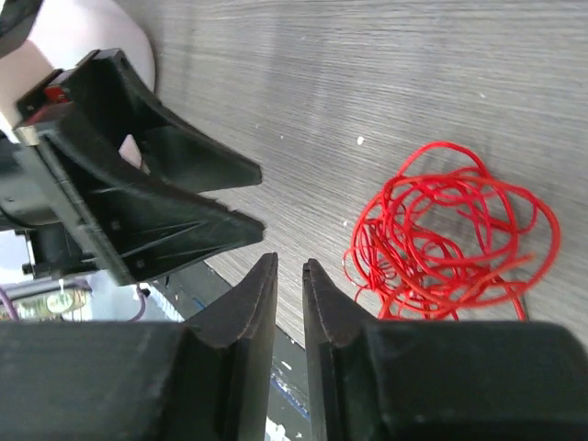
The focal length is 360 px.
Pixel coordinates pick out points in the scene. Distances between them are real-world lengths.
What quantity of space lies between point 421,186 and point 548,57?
0.083 meters

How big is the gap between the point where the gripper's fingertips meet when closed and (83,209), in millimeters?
99

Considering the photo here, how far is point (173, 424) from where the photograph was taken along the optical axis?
3.5 centimetres

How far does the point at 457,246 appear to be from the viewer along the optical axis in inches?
8.25

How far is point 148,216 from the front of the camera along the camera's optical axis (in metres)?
0.189

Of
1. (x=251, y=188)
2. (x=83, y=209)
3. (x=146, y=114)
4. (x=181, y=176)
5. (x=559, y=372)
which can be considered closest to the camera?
(x=559, y=372)

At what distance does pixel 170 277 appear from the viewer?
0.493 m

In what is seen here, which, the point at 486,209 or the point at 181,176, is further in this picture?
the point at 181,176

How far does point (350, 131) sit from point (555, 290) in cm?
15.5

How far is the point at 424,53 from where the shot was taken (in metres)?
0.211

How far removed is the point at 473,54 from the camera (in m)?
0.192

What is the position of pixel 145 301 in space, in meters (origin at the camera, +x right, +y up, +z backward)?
(-0.239, -0.131, -0.572)

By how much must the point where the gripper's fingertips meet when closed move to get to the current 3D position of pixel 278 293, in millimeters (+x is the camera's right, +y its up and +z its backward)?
(-13, -51, -188)

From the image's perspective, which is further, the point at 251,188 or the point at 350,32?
the point at 251,188

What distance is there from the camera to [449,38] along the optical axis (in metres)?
0.199

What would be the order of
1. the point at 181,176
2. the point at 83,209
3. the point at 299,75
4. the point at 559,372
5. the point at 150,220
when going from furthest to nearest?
the point at 299,75
the point at 181,176
the point at 150,220
the point at 83,209
the point at 559,372

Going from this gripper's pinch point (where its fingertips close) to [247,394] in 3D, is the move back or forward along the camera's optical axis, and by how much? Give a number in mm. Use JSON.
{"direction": "back", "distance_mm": 88}

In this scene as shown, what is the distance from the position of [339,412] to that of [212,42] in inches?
14.87

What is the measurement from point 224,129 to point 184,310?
251mm

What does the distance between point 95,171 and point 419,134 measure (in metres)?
0.179

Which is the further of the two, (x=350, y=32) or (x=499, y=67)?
(x=350, y=32)

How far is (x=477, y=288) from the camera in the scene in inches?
7.23

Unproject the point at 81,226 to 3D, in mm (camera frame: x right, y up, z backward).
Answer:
(-103, -3, -172)

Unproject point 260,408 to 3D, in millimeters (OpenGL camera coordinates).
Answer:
(-8, -45, -85)

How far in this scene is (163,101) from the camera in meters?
0.447

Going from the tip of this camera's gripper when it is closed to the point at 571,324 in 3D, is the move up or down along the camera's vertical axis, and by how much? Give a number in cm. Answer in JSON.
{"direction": "down", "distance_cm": 3.4}

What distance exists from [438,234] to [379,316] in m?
0.063
